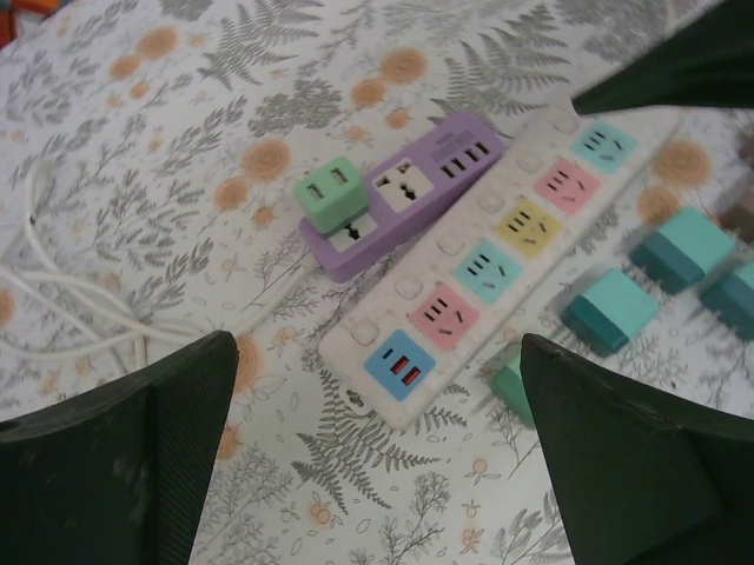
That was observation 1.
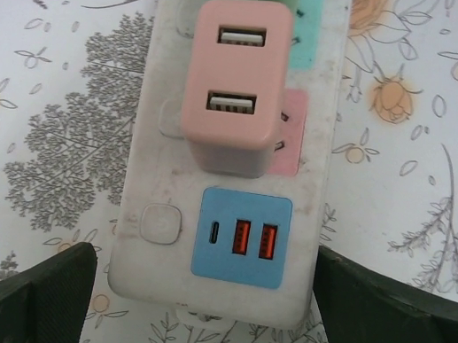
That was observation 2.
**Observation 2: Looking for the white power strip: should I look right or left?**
left

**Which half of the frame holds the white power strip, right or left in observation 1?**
right

